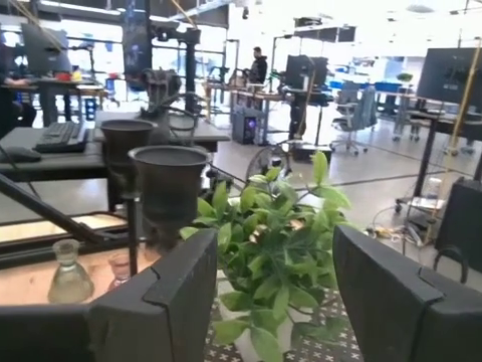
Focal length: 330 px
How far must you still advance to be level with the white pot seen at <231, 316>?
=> 90 mm
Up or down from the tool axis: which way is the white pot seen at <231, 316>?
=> down
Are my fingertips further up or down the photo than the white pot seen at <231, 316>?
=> up
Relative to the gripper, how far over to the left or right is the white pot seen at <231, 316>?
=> 22 mm left
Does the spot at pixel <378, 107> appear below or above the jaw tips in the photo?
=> above
